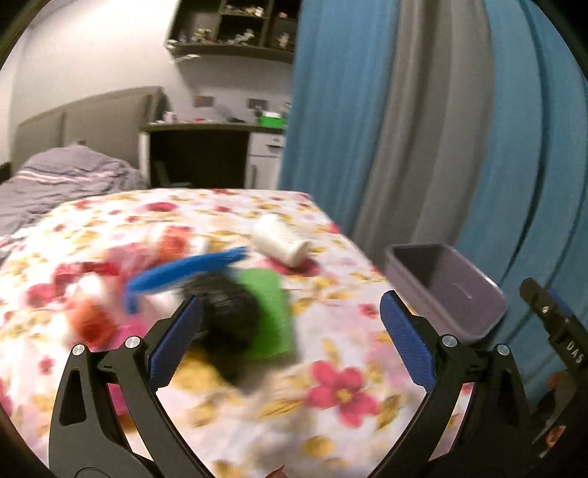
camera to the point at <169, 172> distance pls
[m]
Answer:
1.497 m
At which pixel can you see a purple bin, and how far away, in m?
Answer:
<446, 290>, 0.428 m
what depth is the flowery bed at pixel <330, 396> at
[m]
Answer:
0.175 m
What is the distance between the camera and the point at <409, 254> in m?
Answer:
0.402 m
